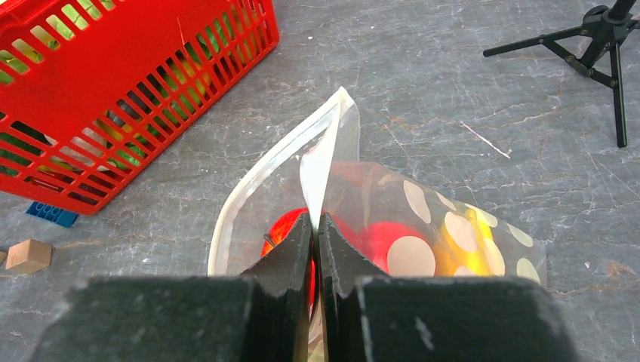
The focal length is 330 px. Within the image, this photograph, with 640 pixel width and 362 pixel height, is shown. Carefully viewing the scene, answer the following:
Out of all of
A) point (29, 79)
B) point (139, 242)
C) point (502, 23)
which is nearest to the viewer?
point (29, 79)

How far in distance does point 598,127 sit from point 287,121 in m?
0.356

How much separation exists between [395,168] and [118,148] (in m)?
0.338

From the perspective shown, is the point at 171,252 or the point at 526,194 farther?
the point at 171,252

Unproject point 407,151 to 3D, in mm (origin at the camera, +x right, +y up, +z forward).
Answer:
(105, 36, 381)

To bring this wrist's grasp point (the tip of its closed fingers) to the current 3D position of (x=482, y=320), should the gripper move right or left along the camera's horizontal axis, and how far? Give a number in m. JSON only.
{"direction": "right", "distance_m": 0.018}

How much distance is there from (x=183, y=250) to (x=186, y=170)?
0.113 meters

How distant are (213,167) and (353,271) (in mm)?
383

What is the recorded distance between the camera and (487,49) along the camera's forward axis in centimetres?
42.8

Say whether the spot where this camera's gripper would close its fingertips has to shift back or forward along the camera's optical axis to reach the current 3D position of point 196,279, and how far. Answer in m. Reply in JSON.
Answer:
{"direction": "back", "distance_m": 0.115}

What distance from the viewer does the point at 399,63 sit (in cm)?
45.0

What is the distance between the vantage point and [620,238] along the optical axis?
292 millimetres

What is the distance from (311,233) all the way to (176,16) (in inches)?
13.98

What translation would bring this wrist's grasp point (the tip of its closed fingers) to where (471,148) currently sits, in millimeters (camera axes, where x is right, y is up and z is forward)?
(173, 54, 216)

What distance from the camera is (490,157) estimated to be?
0.355 metres

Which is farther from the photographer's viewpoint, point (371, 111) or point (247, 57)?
point (247, 57)

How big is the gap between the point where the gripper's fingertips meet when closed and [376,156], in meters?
0.252

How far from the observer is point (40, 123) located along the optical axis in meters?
0.320

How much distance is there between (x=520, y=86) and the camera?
39.0cm

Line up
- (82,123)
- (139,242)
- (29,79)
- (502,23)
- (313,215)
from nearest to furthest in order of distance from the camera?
1. (313,215)
2. (29,79)
3. (82,123)
4. (139,242)
5. (502,23)

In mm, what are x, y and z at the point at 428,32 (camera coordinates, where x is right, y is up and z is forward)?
(158, 216, 467)

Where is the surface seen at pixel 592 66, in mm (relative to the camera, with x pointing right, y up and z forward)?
(310, 131, 367)

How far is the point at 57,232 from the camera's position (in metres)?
0.439

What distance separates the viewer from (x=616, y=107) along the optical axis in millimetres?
329

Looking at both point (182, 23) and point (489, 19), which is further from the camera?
point (489, 19)

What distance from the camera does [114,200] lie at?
444 millimetres

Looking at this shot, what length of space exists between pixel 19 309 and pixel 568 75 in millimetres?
717
